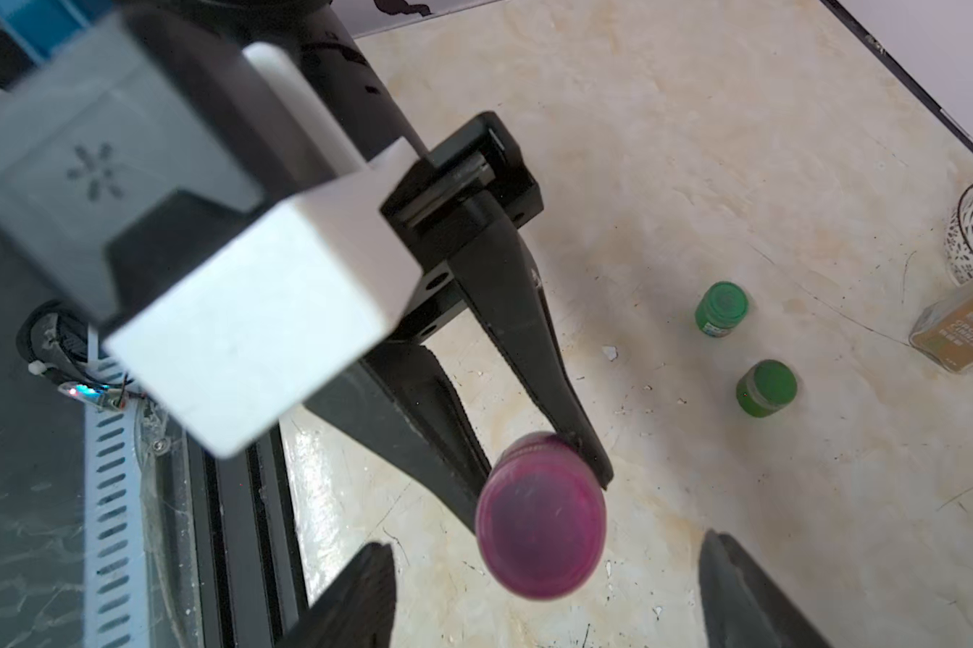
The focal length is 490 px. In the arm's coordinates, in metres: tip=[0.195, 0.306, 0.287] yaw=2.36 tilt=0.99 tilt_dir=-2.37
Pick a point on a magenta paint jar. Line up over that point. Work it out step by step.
Magenta paint jar: at (540, 514)
Where the gripper would land: (542, 572)
Gap right in the image ≈ -0.001 m
Gap up in the image ≈ 0.012 m
Image right, in the arm's axes = (cos(yaw), sin(yaw)) = (cos(2.36), sin(2.36)) = (-0.710, 0.704)
Image up, in the arm's axes = (-sin(yaw), cos(yaw)) = (-0.704, -0.710)
Move = gap right × image right + gap up × image up = -0.001 × (-0.710, 0.704) + 0.012 × (-0.704, -0.710) = (-0.008, -0.009) m
Goal = tip + move = (0.195, 0.306) + (-0.008, -0.009) = (0.187, 0.297) m
Length of the move = √((-0.008)² + (-0.009)²) = 0.012 m
Already lined up (within 0.02 m)? 0.012 < 0.02, so yes
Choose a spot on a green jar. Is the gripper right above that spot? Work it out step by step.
Green jar: at (766, 387)
Where the gripper would land: (542, 572)
Gap right in the image ≈ 0.169 m
Gap up in the image ≈ 0.120 m
Image right, in the arm's axes = (cos(yaw), sin(yaw)) = (cos(2.36), sin(2.36)) = (-0.710, 0.704)
Image up, in the arm's axes = (-sin(yaw), cos(yaw)) = (-0.704, -0.710)
Move = gap right × image right + gap up × image up = 0.169 × (-0.710, 0.704) + 0.120 × (-0.704, -0.710) = (-0.204, 0.034) m
Goal = tip + move = (0.195, 0.306) + (-0.204, 0.034) = (-0.009, 0.340) m
Length of the move = √((-0.204)² + 0.034²) = 0.207 m
Lined up (within 0.02 m)? 0.207 ≥ 0.02, so no
